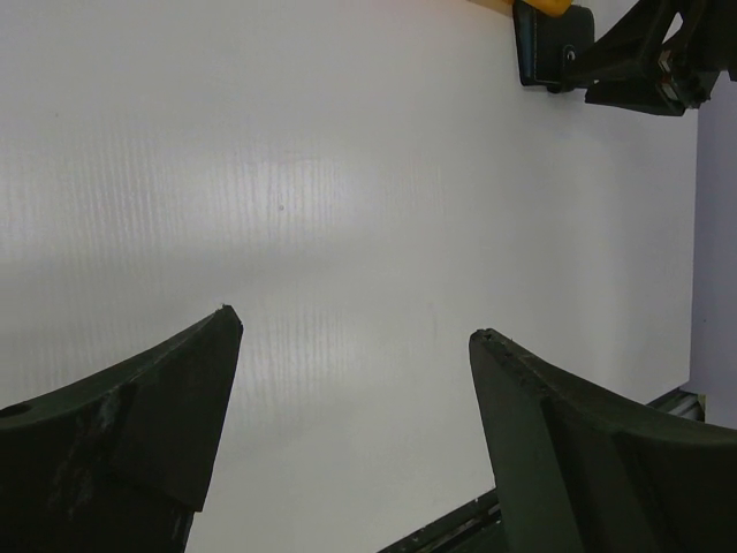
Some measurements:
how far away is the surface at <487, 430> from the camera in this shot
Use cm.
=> About 13.1 cm
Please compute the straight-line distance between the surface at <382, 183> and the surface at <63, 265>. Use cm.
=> About 20.1 cm
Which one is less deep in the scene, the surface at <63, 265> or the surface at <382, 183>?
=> The surface at <63, 265>
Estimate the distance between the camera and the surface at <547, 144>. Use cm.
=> About 44.0 cm
